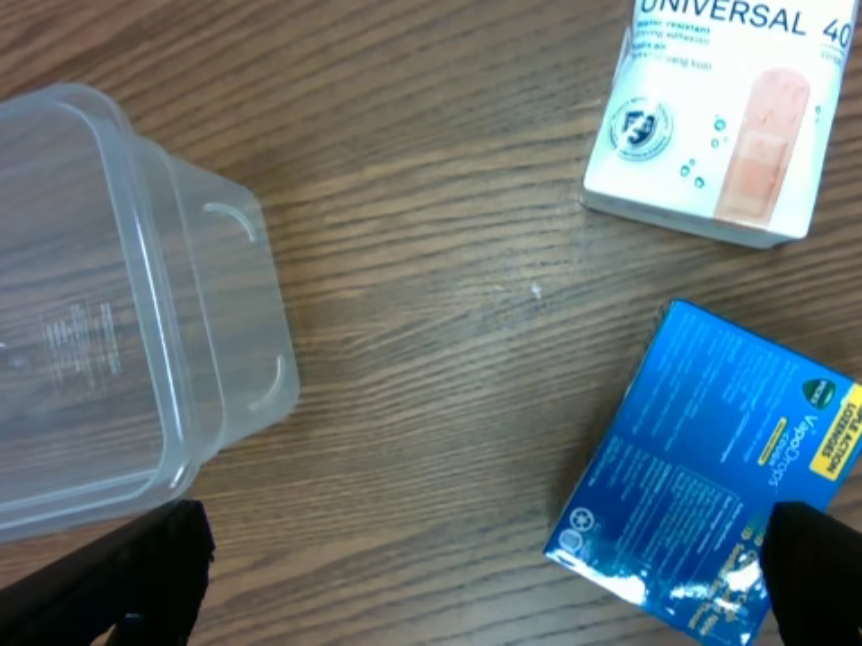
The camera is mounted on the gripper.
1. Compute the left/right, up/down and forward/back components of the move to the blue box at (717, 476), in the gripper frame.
right by 8.6 centimeters, then down by 6.8 centimeters, then forward by 9.7 centimeters
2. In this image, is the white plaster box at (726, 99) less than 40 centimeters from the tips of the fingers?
yes
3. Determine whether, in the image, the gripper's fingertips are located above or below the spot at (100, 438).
below
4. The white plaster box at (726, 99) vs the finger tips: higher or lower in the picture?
higher
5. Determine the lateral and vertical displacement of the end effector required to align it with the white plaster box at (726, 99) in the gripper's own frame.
right by 8.3 centimeters, then up by 5.8 centimeters
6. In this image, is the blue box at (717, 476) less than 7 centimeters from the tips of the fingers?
no
